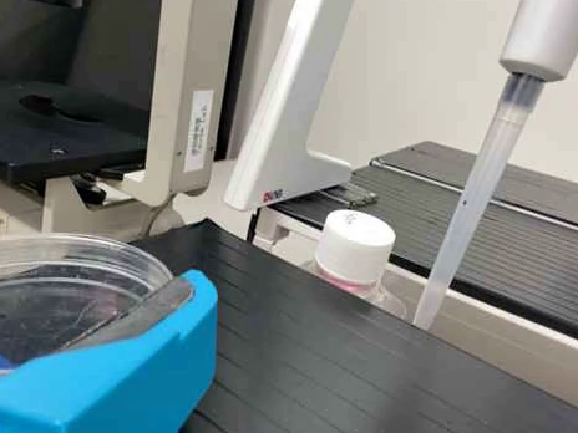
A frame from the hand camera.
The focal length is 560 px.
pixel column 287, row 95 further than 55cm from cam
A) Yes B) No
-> B)
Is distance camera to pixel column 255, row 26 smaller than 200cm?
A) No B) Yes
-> B)
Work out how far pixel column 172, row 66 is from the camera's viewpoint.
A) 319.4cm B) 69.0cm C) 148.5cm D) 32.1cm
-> D)
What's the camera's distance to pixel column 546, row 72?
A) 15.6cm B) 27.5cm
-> B)
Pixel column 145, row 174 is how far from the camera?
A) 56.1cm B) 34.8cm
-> B)
